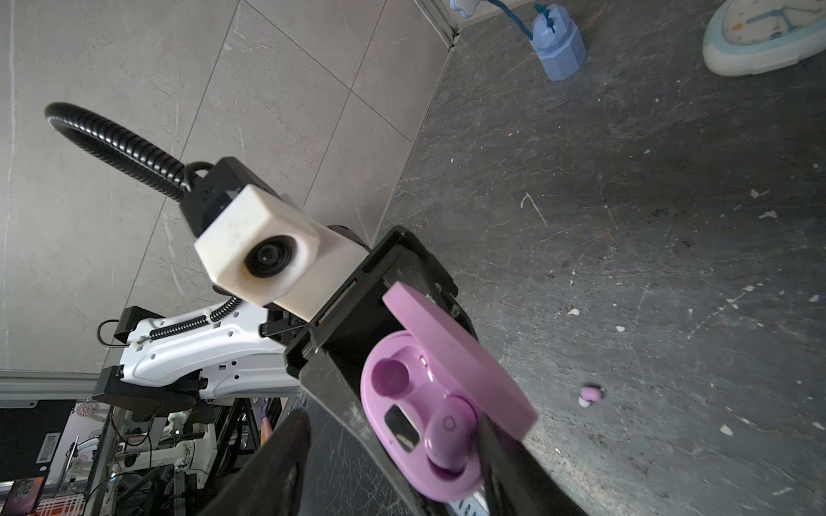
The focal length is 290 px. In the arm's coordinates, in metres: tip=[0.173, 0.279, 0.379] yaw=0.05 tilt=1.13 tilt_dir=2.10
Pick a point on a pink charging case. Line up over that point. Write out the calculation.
Pink charging case: at (434, 380)
Going straight down, the gripper lands at: (419, 422)
Offset right in the image: about 0.003 m
Offset up in the image: about 0.014 m
Image right, in the arm's axes = (cos(yaw), sin(yaw)) = (cos(0.05), sin(0.05)) = (0.999, 0.050)
Image up, in the arm's axes = (-sin(yaw), cos(yaw)) = (-0.050, 0.999)
Move = offset right * image right + offset up * image up = 0.003 * (0.999, 0.050) + 0.014 * (-0.050, 0.999) = (0.002, 0.014) m
Goal = tip + move = (0.173, 0.279) + (0.002, 0.014) = (0.175, 0.293) m
Length of the move = sqrt(0.002^2 + 0.014^2) = 0.014 m
Lined up before moving (within 0.02 m)? 0.014 < 0.02, so yes
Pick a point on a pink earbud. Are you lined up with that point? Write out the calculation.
Pink earbud: at (451, 425)
Going straight down, the gripper lands at: (419, 422)
Offset right in the image: about 0.012 m
Offset up in the image: about -0.001 m
Image right, in the arm's axes = (cos(yaw), sin(yaw)) = (cos(0.05), sin(0.05)) = (0.999, 0.050)
Image up, in the arm's axes = (-sin(yaw), cos(yaw)) = (-0.050, 0.999)
Move = offset right * image right + offset up * image up = 0.012 * (0.999, 0.050) + (-0.001) * (-0.050, 0.999) = (0.012, 0.000) m
Goal = tip + move = (0.173, 0.279) + (0.012, 0.000) = (0.185, 0.279) m
Length of the move = sqrt(0.012^2 + 0.000^2) = 0.012 m
Lined up (within 0.02 m)? 0.012 < 0.02, so yes
